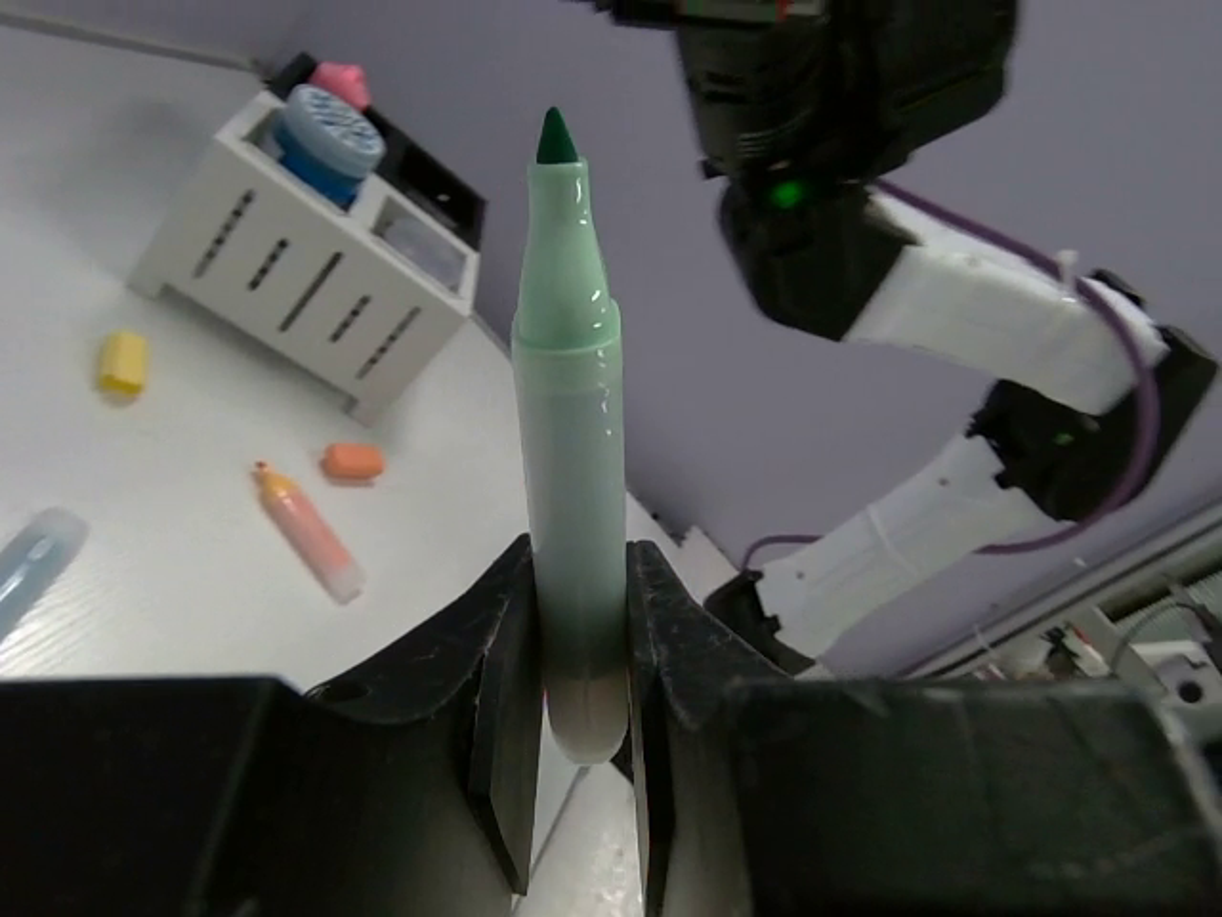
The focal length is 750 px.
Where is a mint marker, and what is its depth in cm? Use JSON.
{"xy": [566, 323], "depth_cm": 8.9}
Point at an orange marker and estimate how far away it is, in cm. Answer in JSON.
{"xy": [287, 505], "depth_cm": 46.6}
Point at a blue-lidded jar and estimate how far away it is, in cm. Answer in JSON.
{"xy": [329, 142], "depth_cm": 46.4}
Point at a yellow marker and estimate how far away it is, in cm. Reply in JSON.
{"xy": [125, 352], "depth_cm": 44.0}
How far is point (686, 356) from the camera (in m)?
0.823
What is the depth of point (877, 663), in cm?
90.0
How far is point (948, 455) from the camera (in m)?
0.488
